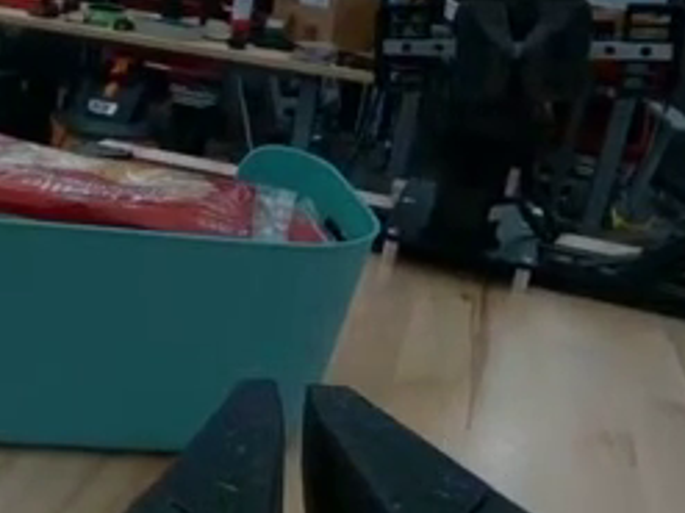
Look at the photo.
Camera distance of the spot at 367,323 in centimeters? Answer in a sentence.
The depth is 61.5 centimetres.
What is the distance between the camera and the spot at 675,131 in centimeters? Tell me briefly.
Roughly 290.1 centimetres from the viewpoint.
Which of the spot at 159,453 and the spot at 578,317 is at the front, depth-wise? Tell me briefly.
Going with the spot at 159,453.
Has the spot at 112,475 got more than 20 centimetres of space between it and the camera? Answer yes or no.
Yes.
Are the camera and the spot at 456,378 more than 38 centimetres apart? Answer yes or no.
Yes.
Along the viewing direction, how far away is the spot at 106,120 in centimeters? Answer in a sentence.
It's roughly 273.6 centimetres from the lens.
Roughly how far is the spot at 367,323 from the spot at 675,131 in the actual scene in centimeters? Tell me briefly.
roughly 252.5 centimetres
